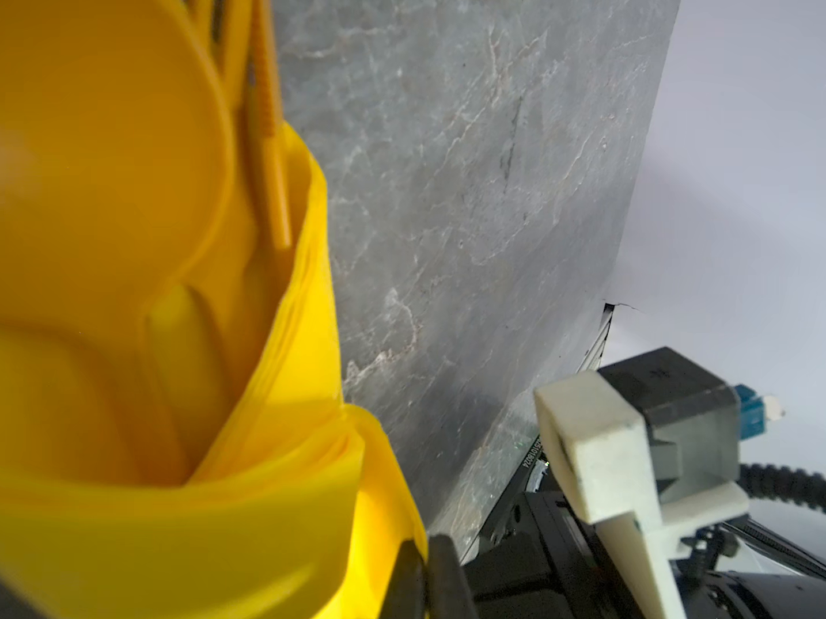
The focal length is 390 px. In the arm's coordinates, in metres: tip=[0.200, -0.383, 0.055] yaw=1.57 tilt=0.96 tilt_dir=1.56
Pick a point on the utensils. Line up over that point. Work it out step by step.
Utensils: pixel (38, 179)
Where the gripper would land: (301, 487)
Error right in the picture ≈ -0.033 m
Error up in the picture ≈ 0.082 m
Picture right, in the arm's axes = (cos(yaw), sin(yaw)) = (cos(1.57), sin(1.57)) = (0.001, 1.000)
Picture up, in the arm's axes = (-sin(yaw), cos(yaw)) = (-1.000, 0.001)
Move = error right · picture right + error up · picture up = -0.033 · (0.001, 1.000) + 0.082 · (-1.000, 0.001) = (-0.082, -0.033) m
New position = tip + move = (0.200, -0.383) + (-0.082, -0.033) = (0.118, -0.416) m
Length of the move = √((-0.082)² + (-0.033)²) = 0.088 m
Lined up already (within 0.02 m)? 0.088 ≥ 0.02, so no
